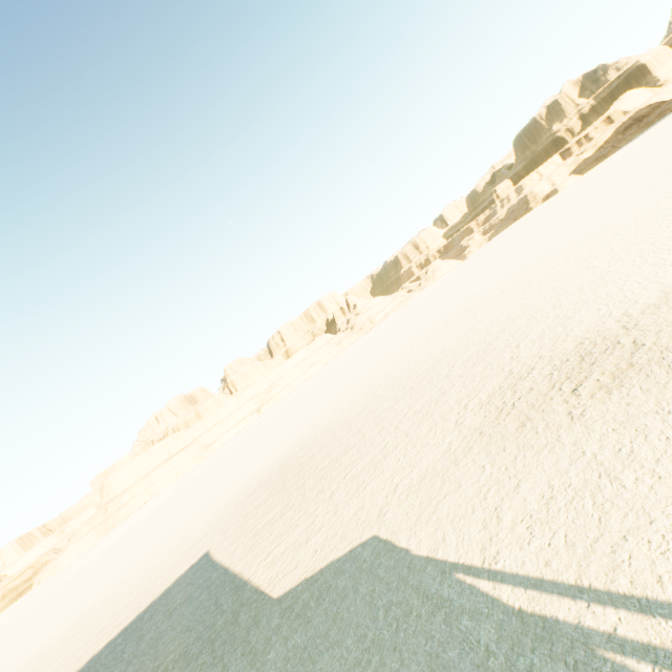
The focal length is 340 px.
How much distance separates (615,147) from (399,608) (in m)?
98.7

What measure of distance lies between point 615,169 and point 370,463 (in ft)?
188

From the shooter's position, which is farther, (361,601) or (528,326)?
(528,326)

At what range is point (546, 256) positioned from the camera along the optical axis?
2469 centimetres

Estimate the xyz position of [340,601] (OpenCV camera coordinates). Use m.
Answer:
(0.10, 5.54, 7.02)

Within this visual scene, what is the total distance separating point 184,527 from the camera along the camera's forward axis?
81.7ft

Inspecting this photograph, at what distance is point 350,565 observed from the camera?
7867 mm

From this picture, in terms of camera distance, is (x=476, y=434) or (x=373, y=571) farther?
(x=476, y=434)

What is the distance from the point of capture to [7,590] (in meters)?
65.9

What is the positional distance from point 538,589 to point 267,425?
5127 centimetres

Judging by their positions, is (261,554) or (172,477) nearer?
(261,554)

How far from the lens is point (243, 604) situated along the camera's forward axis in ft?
31.3

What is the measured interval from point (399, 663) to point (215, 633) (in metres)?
6.68

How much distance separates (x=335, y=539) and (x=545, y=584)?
5949 millimetres

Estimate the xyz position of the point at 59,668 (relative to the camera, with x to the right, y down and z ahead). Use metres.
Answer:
(-12.59, 15.12, 15.29)

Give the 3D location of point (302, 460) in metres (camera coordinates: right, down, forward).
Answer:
(-1.90, 7.15, 19.30)

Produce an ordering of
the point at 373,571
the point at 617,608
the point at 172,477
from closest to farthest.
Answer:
1. the point at 617,608
2. the point at 373,571
3. the point at 172,477

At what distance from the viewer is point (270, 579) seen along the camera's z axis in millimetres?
9766

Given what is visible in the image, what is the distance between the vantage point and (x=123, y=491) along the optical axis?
226 feet

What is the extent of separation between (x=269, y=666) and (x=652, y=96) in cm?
11652

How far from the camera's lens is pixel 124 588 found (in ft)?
67.3

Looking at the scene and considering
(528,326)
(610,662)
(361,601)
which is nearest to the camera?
(610,662)

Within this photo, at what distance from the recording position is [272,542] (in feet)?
39.3
